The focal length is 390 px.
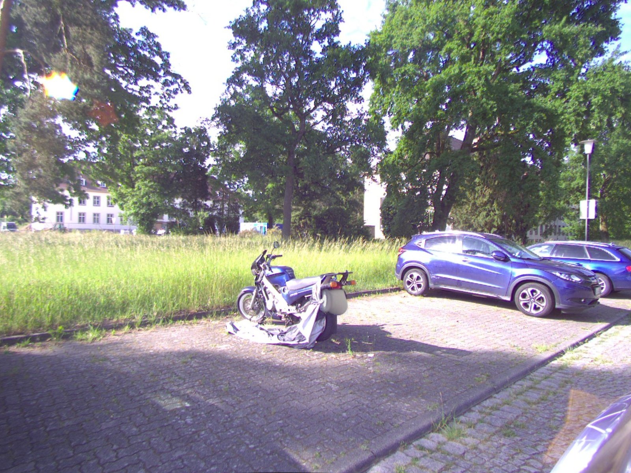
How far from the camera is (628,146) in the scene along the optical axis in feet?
164

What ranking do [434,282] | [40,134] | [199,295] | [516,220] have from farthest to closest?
[516,220] → [40,134] → [434,282] → [199,295]

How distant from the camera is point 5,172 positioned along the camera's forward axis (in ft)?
79.0

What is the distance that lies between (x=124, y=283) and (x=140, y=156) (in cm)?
4412

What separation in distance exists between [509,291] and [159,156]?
4515cm

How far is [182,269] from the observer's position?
7218 millimetres

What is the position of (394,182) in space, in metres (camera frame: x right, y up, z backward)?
(7.10, 4.77, -36.21)

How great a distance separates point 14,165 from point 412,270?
1716cm

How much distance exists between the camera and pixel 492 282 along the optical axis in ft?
28.4

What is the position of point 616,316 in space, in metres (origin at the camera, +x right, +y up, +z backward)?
(5.97, -1.53, -8.30)

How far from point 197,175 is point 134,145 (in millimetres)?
10276

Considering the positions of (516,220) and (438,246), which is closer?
(438,246)

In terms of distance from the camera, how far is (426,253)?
381 inches

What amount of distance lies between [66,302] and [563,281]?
28.3 ft

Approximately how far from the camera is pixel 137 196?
45.4 meters

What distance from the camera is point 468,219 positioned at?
156 feet

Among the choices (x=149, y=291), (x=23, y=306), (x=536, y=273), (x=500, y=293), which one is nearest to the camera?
(x=23, y=306)

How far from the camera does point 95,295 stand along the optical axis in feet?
19.6

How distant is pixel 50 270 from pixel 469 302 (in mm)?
8406

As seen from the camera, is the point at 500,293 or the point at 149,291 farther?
the point at 500,293

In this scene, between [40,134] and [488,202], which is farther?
[488,202]

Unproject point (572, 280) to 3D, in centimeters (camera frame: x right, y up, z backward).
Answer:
(483, -80, -779)

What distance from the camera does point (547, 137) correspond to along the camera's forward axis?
33240 millimetres
